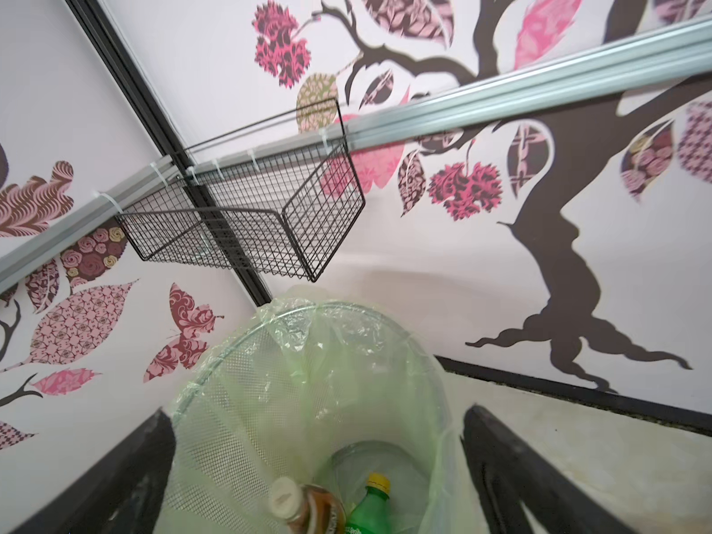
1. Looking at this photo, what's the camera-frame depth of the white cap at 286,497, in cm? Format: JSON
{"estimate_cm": 35.3}
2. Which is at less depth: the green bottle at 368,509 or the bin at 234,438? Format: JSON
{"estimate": "bin"}
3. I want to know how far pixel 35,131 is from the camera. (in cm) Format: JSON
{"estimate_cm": 36.0}
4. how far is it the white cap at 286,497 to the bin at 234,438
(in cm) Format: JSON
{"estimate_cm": 8.9}
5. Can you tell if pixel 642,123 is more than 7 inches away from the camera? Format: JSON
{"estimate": true}
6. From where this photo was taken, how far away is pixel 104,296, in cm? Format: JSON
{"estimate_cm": 44.8}
